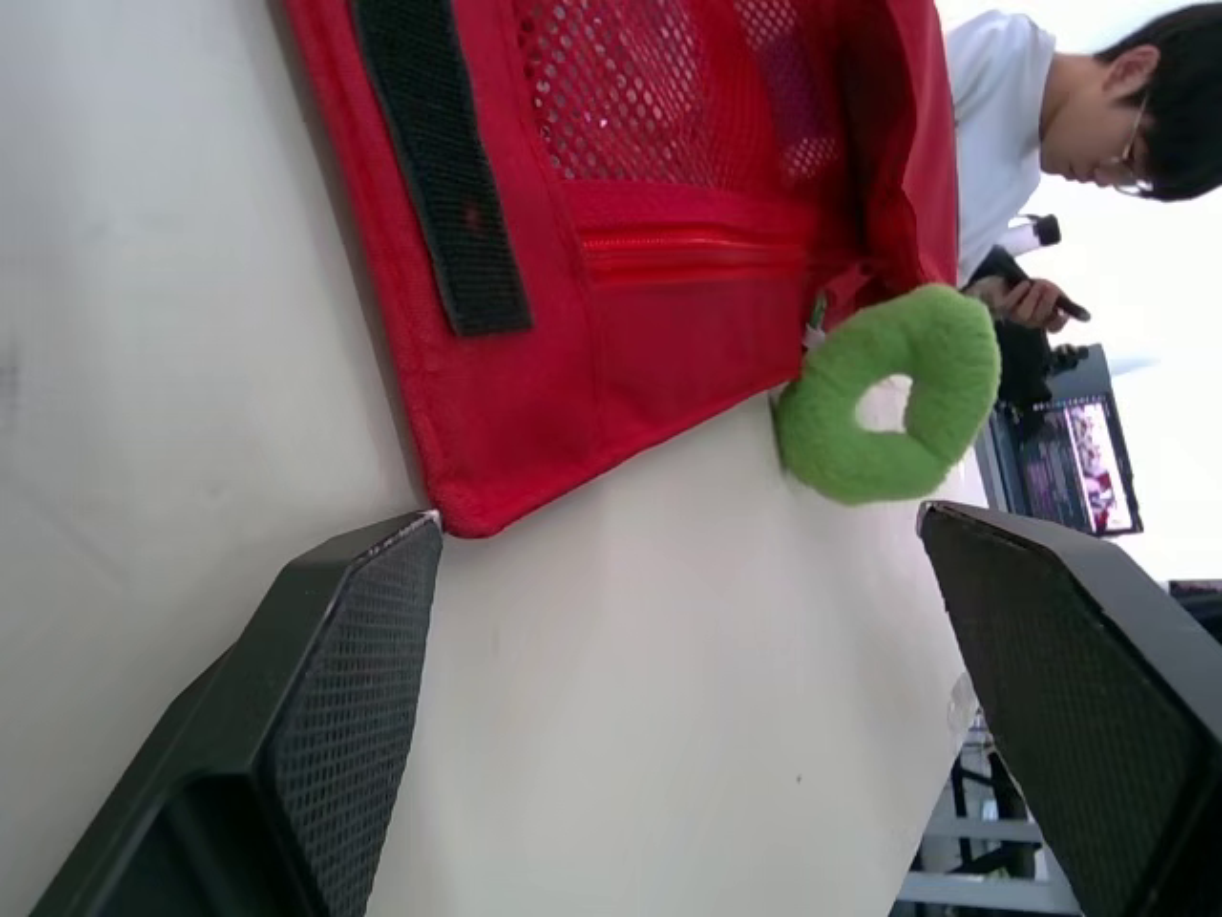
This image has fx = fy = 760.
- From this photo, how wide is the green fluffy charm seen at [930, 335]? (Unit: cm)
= 6
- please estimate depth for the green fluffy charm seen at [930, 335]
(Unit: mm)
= 232
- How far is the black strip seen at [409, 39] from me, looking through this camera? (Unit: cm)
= 11
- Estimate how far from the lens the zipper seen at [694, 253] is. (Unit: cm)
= 17
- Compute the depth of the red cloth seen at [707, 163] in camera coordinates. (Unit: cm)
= 19
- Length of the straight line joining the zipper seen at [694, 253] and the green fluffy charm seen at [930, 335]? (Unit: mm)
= 100
